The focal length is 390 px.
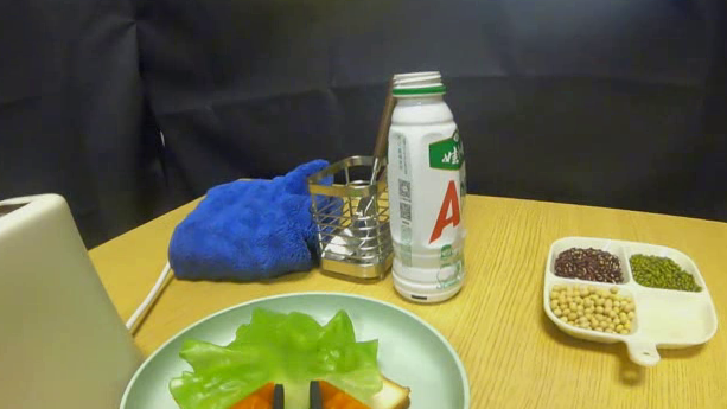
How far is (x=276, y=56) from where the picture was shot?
2.067 ft

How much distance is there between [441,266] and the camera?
0.280 metres

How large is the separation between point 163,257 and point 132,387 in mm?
267

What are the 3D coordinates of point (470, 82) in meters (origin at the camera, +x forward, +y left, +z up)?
(0.507, -0.154, 0.195)

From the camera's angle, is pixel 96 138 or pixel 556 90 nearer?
pixel 556 90

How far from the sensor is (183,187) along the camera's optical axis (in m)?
0.867

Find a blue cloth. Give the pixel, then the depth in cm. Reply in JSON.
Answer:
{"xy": [247, 225], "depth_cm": 35.6}

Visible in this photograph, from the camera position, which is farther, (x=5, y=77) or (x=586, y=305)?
(x=5, y=77)

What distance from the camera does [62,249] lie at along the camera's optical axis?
15.6cm

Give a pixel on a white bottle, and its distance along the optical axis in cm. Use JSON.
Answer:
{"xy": [427, 190], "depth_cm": 26.0}

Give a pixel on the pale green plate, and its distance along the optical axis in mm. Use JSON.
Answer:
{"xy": [437, 374], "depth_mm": 196}

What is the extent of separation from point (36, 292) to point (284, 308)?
0.547 feet

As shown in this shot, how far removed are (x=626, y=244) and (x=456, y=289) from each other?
180 mm

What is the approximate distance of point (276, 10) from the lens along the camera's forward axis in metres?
0.598

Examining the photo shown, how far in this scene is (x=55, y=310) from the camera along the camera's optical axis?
0.481 feet

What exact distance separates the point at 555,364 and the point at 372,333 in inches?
4.88

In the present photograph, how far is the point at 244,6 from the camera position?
24.41 inches

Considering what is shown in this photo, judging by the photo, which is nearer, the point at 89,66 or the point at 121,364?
the point at 121,364

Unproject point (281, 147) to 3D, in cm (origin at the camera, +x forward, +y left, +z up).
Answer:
(69.1, 14.6, 12.1)

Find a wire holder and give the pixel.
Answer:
(351, 219)

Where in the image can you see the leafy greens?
[270,356]

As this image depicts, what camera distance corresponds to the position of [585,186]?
481 mm
